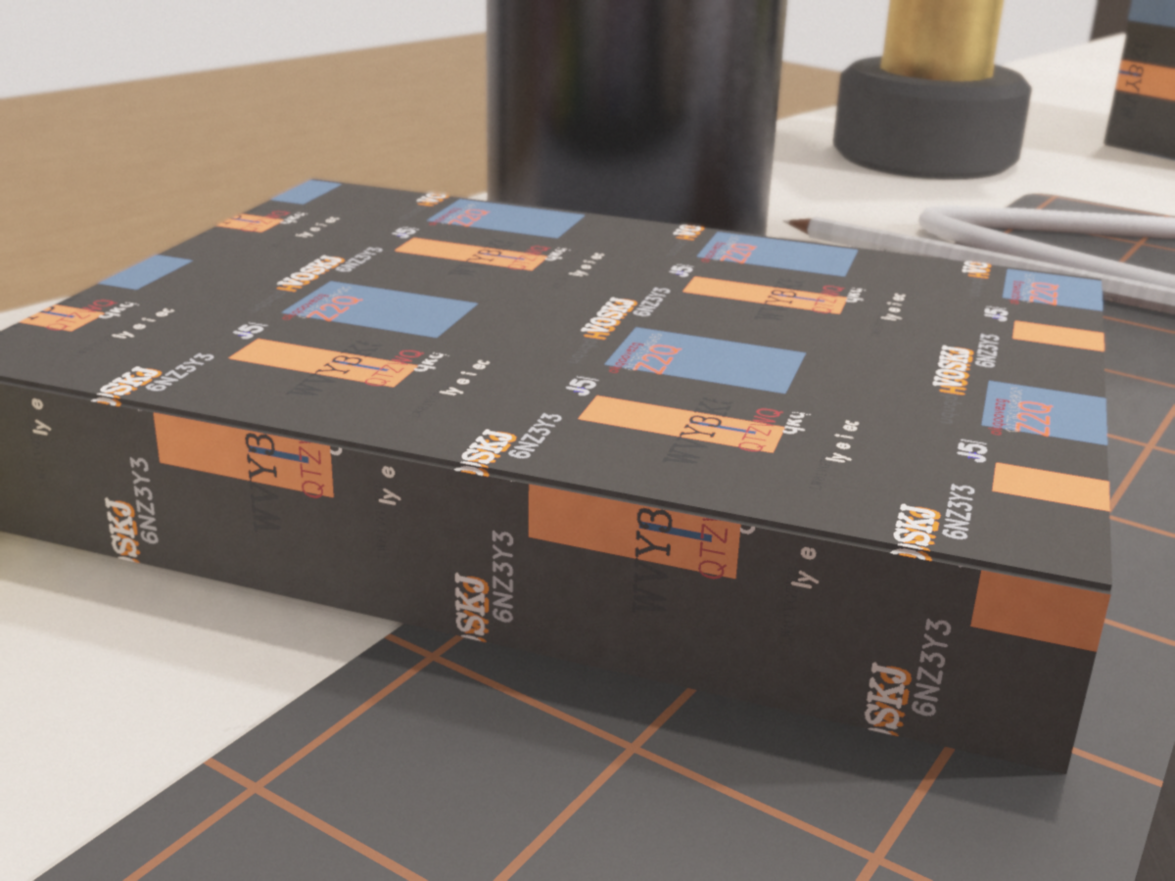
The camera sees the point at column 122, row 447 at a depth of 23 cm.
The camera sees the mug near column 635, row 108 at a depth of 35 cm.
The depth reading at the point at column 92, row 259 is 303 cm.
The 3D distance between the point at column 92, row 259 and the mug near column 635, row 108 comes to 295 cm.
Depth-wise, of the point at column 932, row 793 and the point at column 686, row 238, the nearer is the point at column 932, row 793.
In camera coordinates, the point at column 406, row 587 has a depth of 22 cm.
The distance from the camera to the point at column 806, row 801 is 19 cm.
